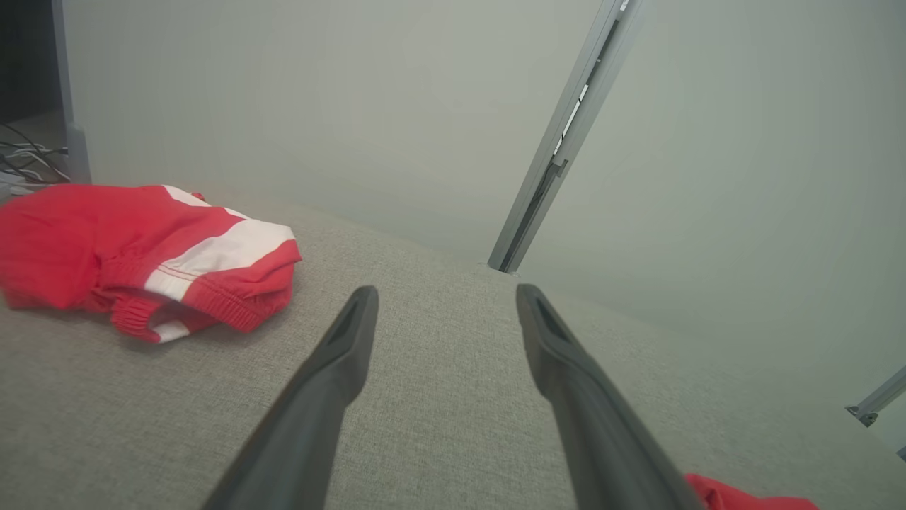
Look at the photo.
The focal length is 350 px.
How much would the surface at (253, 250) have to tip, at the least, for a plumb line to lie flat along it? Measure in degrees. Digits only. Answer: 88
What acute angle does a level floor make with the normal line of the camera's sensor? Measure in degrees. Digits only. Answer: 27
